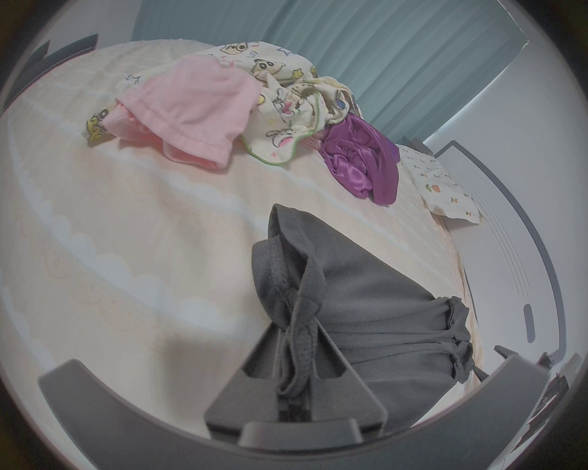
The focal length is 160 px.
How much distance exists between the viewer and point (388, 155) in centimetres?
21.5

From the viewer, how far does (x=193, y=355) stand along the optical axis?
6.4 cm

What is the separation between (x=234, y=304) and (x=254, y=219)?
64 millimetres

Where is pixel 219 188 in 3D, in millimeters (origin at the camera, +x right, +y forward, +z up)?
(-60, 118, 37)

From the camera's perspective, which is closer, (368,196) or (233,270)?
(233,270)

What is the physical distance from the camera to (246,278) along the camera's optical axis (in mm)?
100

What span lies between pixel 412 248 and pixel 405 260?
0.221 feet

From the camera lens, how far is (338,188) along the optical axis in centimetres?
21.7

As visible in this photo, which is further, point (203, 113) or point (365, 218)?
point (365, 218)

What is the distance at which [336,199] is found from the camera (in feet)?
0.652

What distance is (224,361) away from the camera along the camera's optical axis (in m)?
0.070

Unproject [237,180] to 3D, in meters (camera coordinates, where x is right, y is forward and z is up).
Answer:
(-0.050, 0.132, 0.048)

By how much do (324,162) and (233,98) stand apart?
0.533ft

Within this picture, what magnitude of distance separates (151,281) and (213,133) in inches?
4.64

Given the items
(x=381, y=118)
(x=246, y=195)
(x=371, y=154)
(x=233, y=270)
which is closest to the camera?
(x=233, y=270)

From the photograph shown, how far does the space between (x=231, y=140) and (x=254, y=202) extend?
6.0 centimetres

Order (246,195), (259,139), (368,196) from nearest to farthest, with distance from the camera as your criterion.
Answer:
(246,195)
(259,139)
(368,196)

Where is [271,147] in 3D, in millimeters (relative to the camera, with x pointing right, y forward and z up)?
(-26, 173, 103)

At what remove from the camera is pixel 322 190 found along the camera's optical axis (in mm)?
192

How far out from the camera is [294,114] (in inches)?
6.30

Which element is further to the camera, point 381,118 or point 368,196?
point 381,118

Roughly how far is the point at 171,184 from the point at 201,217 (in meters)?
0.037

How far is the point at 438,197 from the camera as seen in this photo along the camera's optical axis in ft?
1.808
